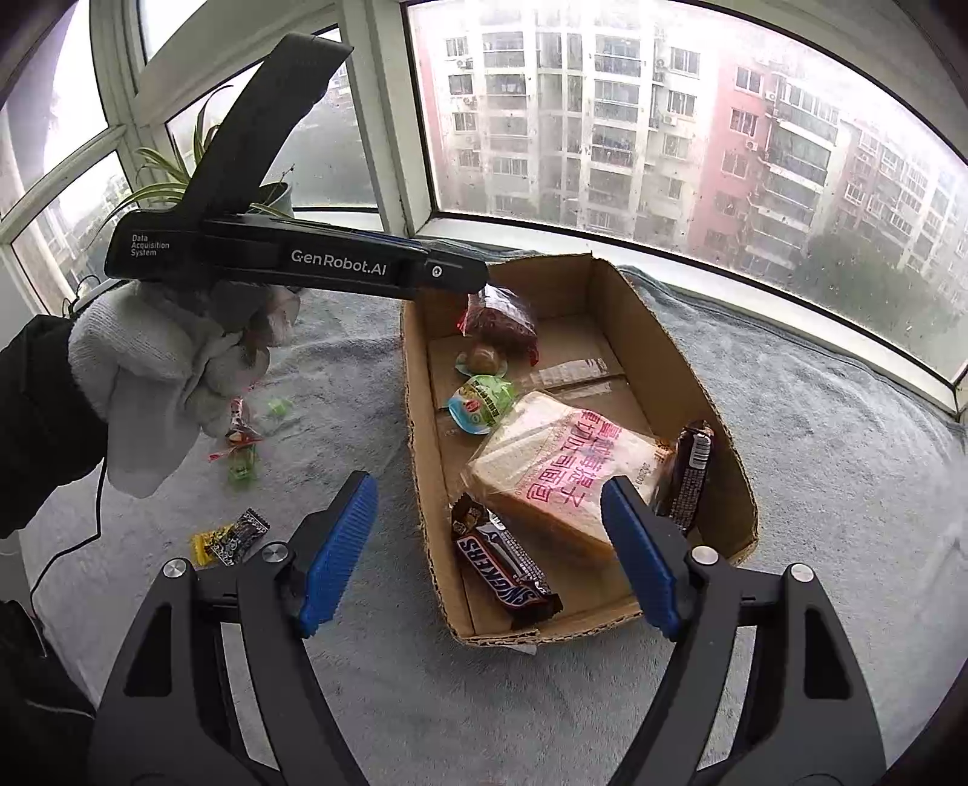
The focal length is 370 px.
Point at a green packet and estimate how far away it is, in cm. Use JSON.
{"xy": [485, 396], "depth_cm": 25.6}
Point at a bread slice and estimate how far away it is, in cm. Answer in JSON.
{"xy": [542, 468], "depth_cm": 19.9}
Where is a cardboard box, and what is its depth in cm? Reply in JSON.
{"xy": [610, 358], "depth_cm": 29.3}
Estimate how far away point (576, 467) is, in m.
0.195
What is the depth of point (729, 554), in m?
0.162
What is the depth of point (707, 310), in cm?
32.9
